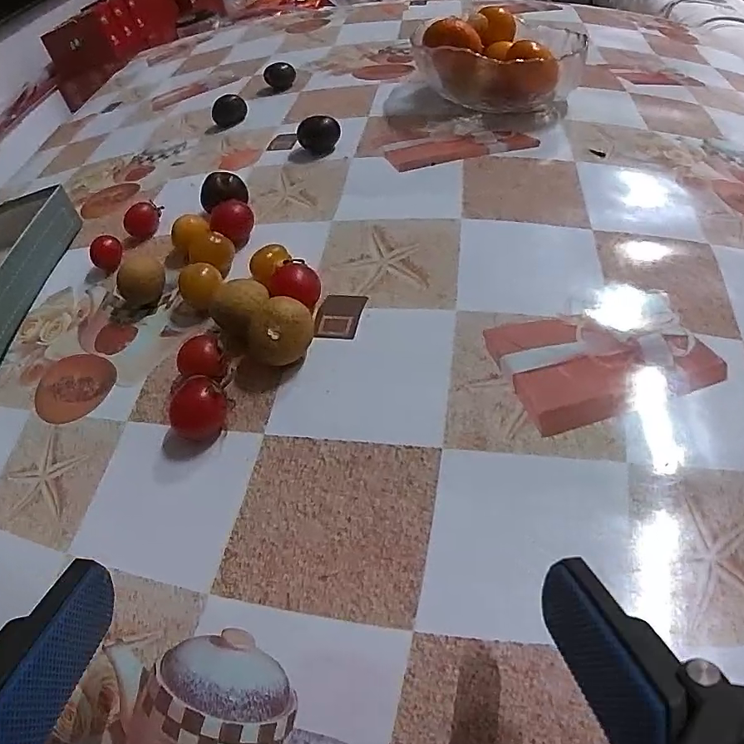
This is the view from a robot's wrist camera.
Input: Suppose the brown-yellow fruit at (141, 273) and the tan round fruit at (280, 326) swapped spots. In the image, which side of the brown-yellow fruit at (141, 273) would the tan round fruit at (280, 326) then be on: left or right?
Output: left
Input: With x increasing to the right across the image, is the x-coordinate of the brown-yellow fruit at (141, 273) less than that of the tan round fruit at (280, 326)?
Output: yes
